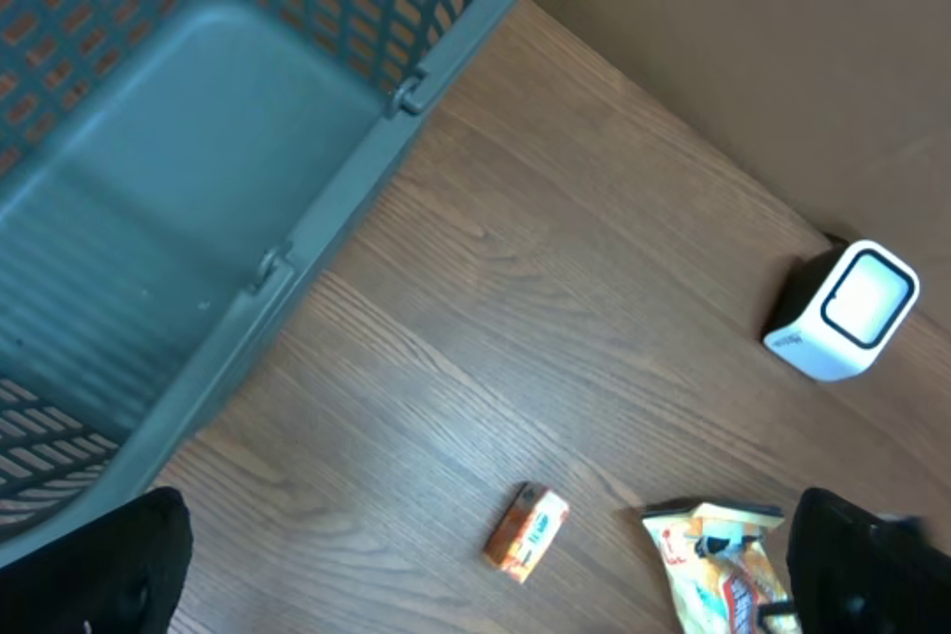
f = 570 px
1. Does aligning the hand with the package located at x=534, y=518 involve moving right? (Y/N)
Y
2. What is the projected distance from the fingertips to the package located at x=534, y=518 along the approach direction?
0.286 metres
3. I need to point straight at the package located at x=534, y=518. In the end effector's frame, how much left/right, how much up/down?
0.045 metres to the right and 0.289 metres down
